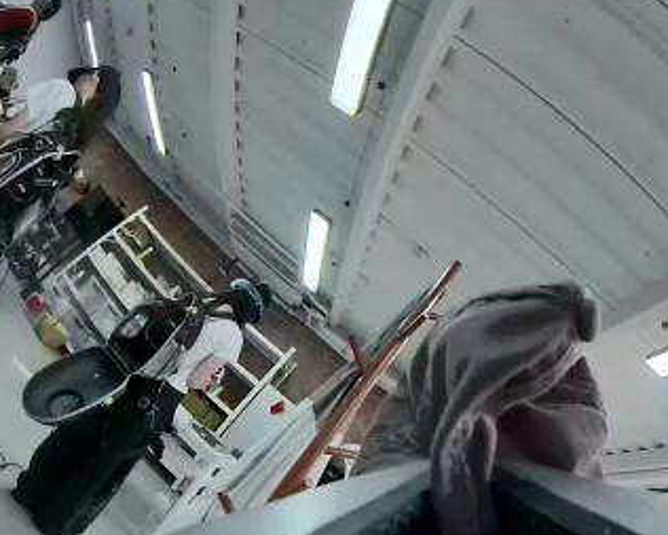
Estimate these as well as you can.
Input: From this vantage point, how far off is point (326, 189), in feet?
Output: 10 ft
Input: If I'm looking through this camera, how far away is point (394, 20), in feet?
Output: 6 ft
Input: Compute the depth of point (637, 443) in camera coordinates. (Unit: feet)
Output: 7 ft
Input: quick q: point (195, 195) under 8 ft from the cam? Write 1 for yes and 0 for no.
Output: 0
